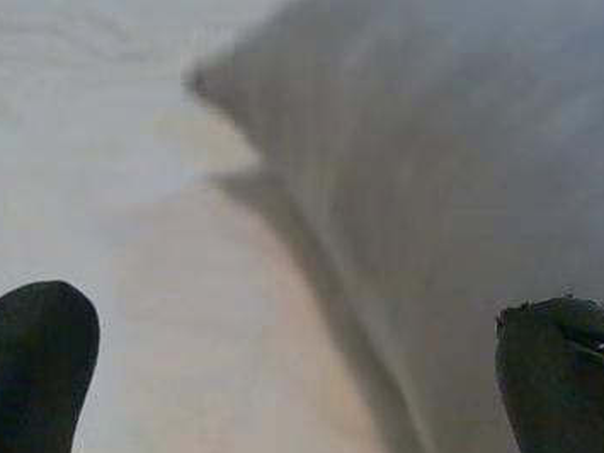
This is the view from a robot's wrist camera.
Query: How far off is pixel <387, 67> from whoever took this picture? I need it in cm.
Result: approx. 30.9 centimetres
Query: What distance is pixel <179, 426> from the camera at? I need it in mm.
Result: approx. 311 millimetres
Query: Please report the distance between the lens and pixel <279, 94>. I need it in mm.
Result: approx. 358 millimetres
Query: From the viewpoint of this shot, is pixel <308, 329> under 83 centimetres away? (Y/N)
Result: Y
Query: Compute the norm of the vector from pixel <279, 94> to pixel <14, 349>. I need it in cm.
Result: approx. 29.6 centimetres
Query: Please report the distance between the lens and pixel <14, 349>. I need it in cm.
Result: approx. 7.4 centimetres
